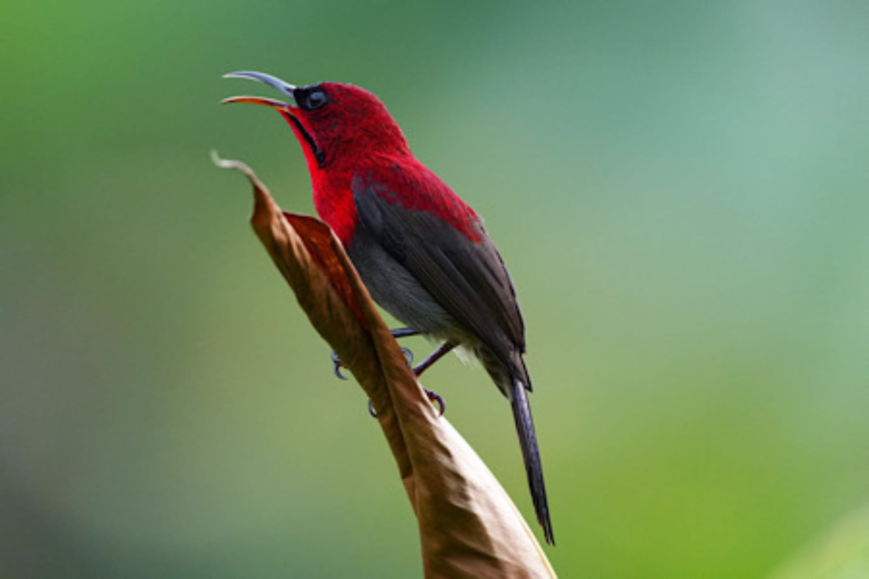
Prompt: Please, the length of the red bird near column 411, row 239?
1) 3.2 cm 2) 11.5 cm 3) 6.1 cm
Response: 2

Prompt: Estimate how far from the lens the red bird near column 411, row 239 is.
1) 31.5 cm 2) 66.5 cm 3) 140.4 cm
Response: 1

